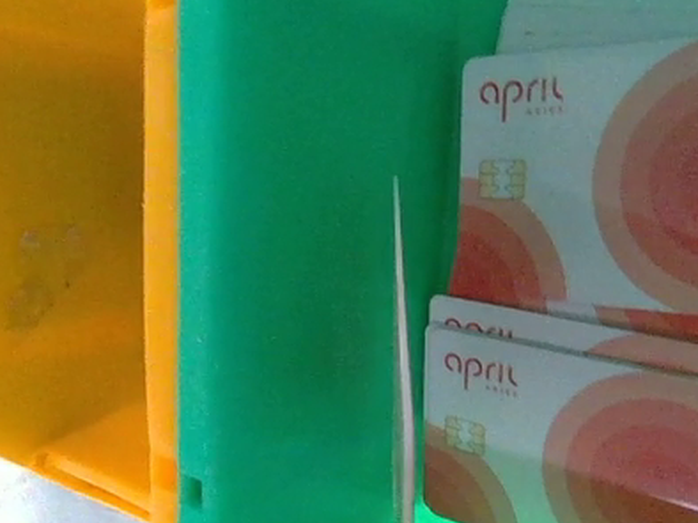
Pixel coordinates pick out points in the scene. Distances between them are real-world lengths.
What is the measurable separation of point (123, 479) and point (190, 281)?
0.109 m

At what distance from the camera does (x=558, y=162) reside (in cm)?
15.2

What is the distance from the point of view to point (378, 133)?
15.2cm

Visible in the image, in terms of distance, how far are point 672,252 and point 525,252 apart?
3.2 cm

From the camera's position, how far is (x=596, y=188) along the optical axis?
5.79 inches

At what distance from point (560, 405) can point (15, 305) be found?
6.51 inches

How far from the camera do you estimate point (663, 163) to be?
0.454ft

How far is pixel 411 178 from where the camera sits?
0.537 ft

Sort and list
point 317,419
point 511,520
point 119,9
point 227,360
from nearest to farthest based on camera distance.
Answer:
point 227,360 < point 317,419 < point 511,520 < point 119,9

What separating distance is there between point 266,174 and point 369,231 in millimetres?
34

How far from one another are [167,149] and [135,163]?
122 mm

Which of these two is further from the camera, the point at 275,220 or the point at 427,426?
the point at 427,426

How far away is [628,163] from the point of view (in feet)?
0.468

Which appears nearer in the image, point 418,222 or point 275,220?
point 275,220

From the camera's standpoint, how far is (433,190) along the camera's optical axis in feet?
0.558

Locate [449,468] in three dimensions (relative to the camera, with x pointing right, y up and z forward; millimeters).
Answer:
(26, -54, 176)

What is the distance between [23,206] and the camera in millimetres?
218

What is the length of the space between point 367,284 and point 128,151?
12.0 centimetres

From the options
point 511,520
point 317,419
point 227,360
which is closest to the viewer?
point 227,360

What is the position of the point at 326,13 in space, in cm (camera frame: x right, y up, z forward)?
(-0.4, 4.6, 13.5)

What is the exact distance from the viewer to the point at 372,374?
0.527 ft

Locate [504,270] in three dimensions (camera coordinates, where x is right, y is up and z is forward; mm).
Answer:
(36, -2, 162)

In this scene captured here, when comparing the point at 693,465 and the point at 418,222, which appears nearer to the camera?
the point at 693,465
